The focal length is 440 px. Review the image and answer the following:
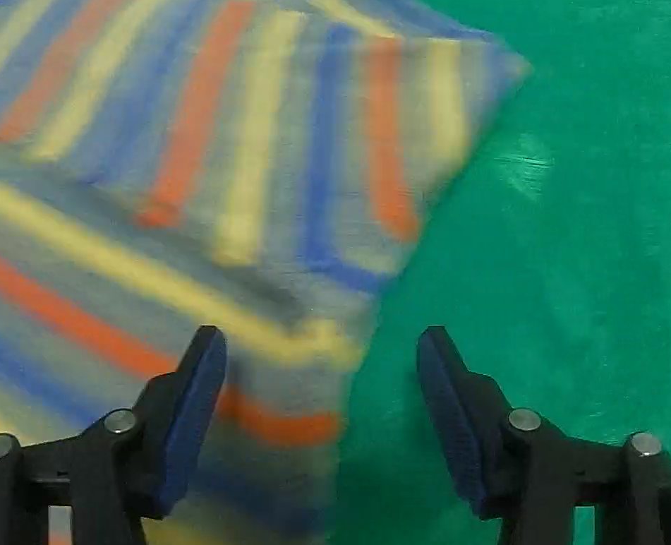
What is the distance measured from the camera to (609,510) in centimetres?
6.3

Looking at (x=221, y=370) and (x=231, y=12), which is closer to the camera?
(x=221, y=370)

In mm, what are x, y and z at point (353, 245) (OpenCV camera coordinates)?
(6, -9, 151)

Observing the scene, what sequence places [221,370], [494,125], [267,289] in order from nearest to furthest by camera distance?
[221,370]
[267,289]
[494,125]

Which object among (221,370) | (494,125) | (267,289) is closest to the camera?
(221,370)

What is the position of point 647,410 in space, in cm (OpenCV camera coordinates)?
(14.1, 6.7, 15.3)

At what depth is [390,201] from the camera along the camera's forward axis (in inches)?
6.28

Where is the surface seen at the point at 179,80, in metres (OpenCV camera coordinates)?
(-0.068, -0.082, 0.165)

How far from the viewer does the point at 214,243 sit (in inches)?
5.75

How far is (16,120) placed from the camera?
5.83 inches

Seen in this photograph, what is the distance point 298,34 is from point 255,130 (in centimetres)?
5.8

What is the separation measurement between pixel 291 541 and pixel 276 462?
29 mm

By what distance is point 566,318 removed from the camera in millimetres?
159

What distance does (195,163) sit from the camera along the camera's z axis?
0.154 m

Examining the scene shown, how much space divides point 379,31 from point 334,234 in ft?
0.368

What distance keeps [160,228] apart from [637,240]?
216 mm

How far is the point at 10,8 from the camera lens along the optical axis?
0.165 m

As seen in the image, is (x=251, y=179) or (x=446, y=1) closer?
(x=251, y=179)

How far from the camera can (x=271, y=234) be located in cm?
14.9

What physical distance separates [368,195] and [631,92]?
0.690 ft

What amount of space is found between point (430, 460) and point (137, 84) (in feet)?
0.625

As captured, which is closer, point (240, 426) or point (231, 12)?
point (240, 426)

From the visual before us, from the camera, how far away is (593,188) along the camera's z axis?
0.182 meters
